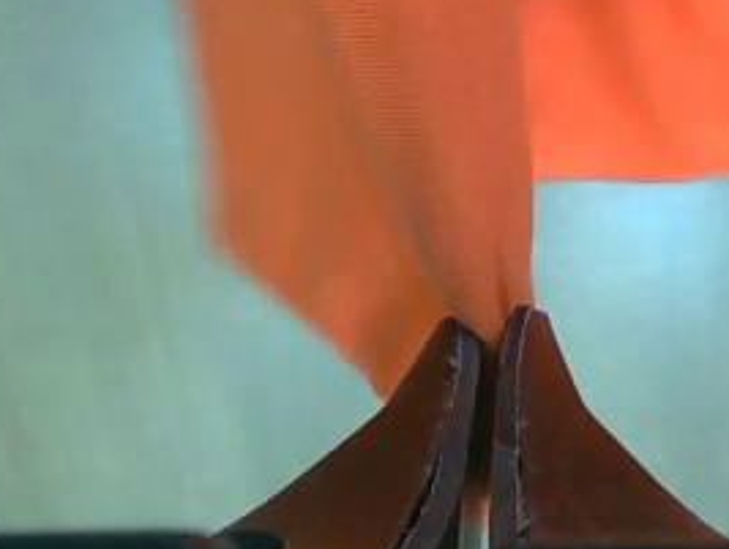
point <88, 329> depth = 307 mm.
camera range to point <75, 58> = 278 mm.
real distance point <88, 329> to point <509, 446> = 227 mm.
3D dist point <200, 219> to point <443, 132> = 169 mm.
